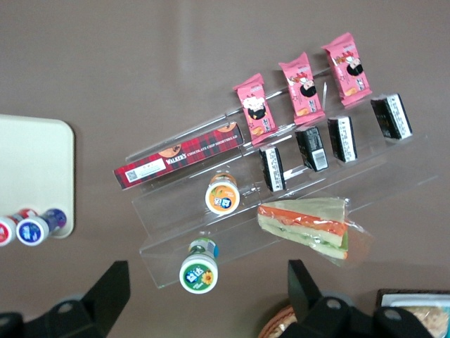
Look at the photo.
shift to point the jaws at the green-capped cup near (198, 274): 3.4 cm to the left / 12.5 cm down
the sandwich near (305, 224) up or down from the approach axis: down
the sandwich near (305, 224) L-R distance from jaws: 11.9 cm to the right
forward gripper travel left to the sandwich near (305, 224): 22.9 cm
